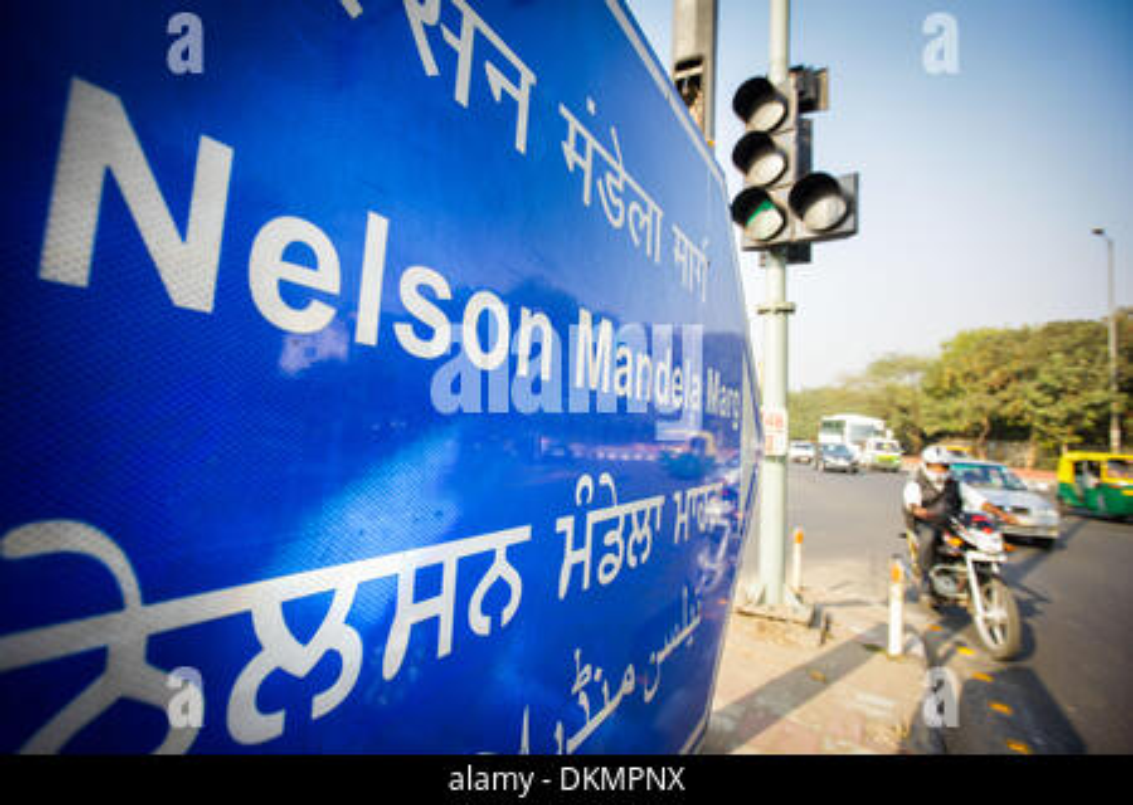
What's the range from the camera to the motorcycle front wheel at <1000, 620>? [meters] 4.44
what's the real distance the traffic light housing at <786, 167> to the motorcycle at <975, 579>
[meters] 3.58
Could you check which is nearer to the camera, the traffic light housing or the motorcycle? traffic light housing
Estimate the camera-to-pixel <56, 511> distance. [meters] 1.18
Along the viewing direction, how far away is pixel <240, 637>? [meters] 1.29
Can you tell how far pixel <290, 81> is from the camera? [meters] 1.33
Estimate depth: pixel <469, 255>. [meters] 1.52
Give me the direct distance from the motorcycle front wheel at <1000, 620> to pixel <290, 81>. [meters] 5.58
